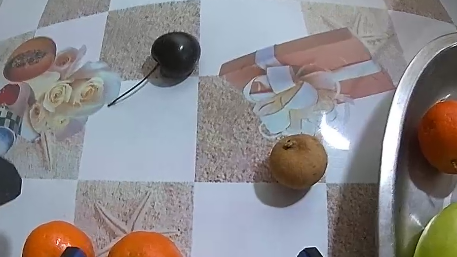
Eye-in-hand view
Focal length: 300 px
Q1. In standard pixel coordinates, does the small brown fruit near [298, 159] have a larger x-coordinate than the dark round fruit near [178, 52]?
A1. Yes

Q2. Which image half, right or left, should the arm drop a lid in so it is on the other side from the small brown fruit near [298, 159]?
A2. Left

